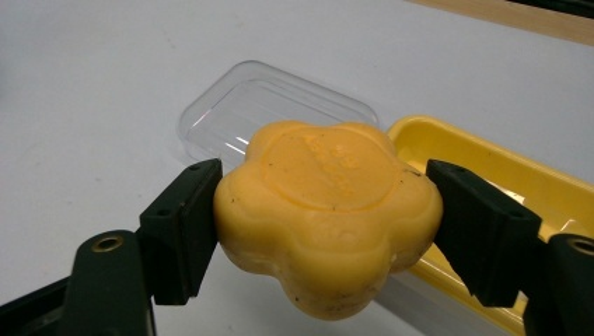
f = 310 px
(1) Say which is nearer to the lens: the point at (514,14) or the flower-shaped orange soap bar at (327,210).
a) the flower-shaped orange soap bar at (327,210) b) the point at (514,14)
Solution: a
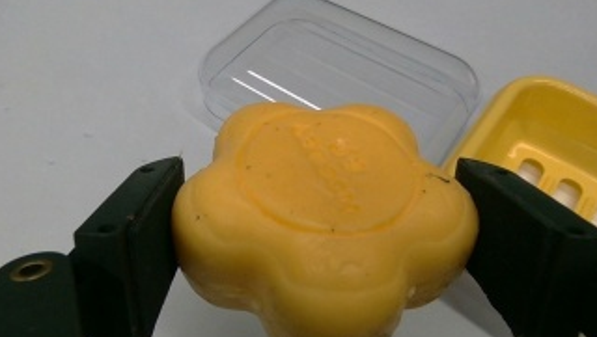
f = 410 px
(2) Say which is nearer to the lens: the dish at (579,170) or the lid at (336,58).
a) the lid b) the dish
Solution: b
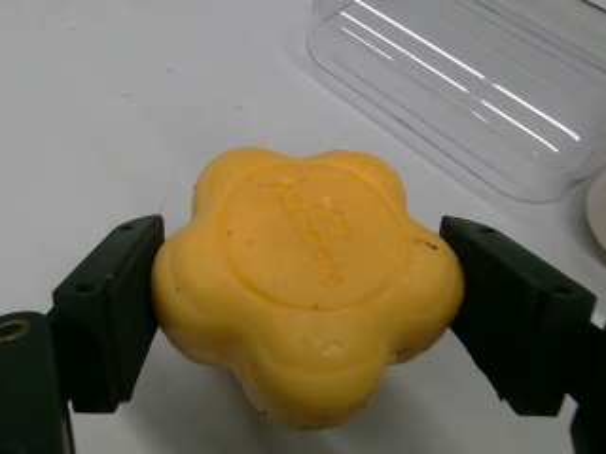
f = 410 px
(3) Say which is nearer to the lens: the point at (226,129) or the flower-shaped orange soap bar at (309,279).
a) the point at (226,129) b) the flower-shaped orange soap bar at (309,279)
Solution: b
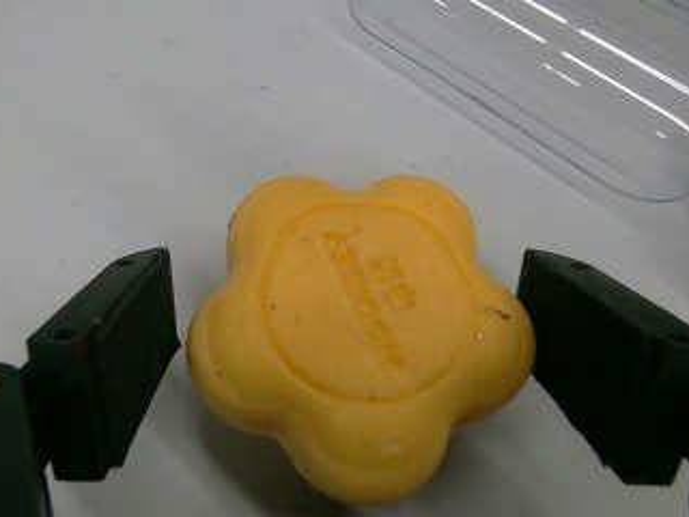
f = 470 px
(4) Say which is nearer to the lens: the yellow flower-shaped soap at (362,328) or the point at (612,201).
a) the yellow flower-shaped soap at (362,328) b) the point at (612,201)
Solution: a
